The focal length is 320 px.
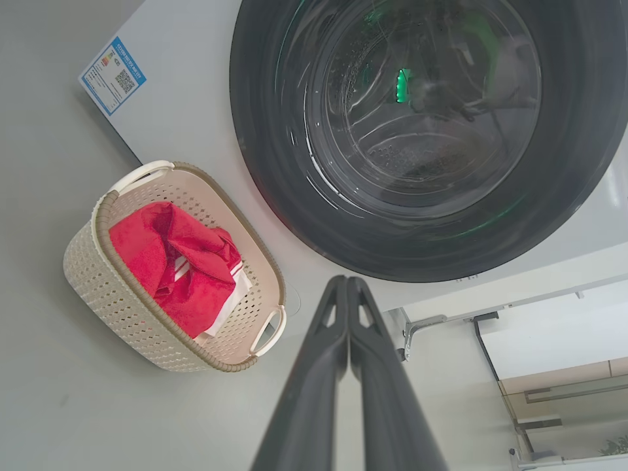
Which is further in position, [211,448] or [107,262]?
[211,448]

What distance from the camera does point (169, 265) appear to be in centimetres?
46.3

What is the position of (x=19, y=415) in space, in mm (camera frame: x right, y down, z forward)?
(-307, 187, 331)

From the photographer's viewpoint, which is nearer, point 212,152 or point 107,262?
point 107,262

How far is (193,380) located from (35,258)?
28.4cm

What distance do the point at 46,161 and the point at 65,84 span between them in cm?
13.2

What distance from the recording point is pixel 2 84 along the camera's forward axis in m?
0.41

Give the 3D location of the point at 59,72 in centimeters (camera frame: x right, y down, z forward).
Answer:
(-36.2, -23.4, 47.6)

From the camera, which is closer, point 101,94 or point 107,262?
point 107,262

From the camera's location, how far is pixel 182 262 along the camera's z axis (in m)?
0.48

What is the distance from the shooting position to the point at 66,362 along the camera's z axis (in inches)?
15.15

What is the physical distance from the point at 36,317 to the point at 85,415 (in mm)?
130

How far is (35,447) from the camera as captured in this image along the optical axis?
1.095ft

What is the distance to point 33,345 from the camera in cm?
36.1

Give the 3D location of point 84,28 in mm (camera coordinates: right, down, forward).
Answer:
(-363, -328, 525)

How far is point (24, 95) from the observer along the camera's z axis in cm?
42.6

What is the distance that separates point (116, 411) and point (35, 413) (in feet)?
0.30

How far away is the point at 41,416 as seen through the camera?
1.139 feet

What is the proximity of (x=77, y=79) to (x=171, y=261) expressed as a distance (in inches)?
12.23

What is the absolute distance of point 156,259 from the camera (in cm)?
43.3

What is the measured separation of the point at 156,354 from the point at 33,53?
44.0cm
